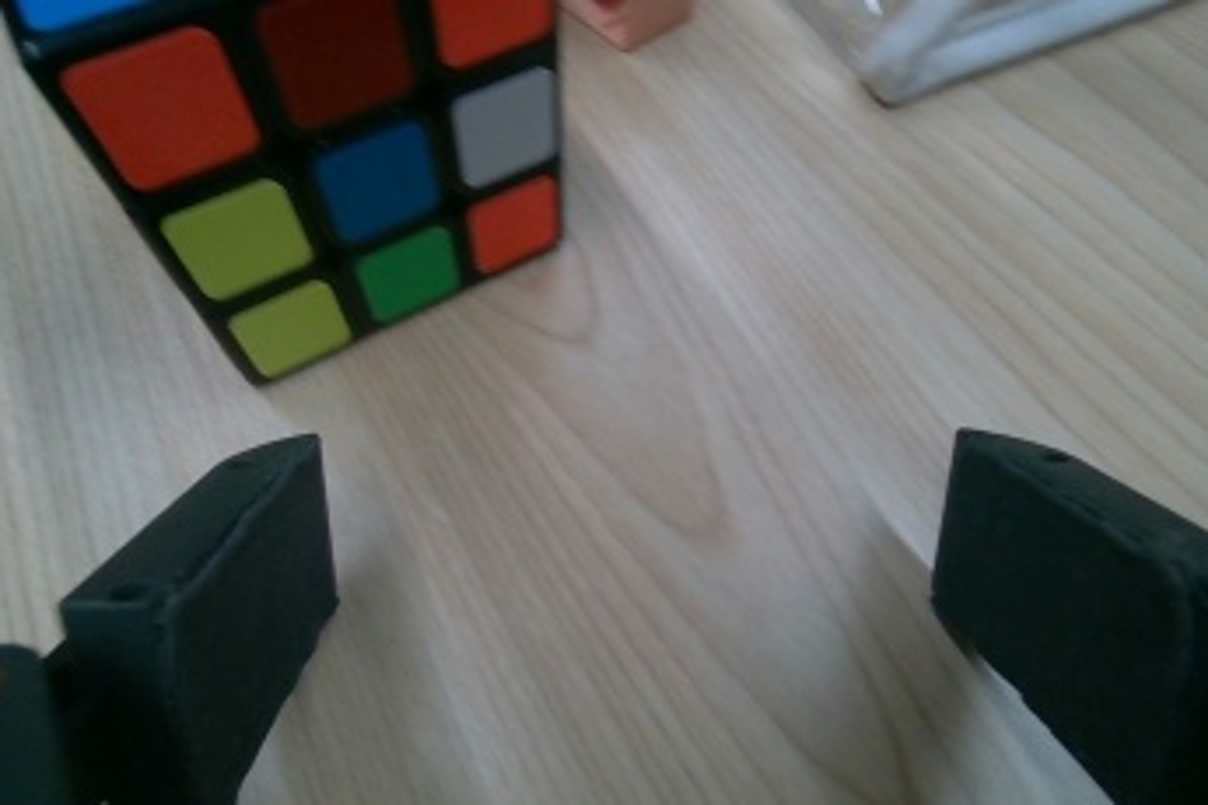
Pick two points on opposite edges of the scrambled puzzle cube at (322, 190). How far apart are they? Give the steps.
True size ≈ 6.1 cm
Edges: (113, 190), (558, 190)
Size in the image = 558 - 113 = 445 px
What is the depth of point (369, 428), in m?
0.115
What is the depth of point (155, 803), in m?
0.060
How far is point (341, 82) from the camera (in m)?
0.087
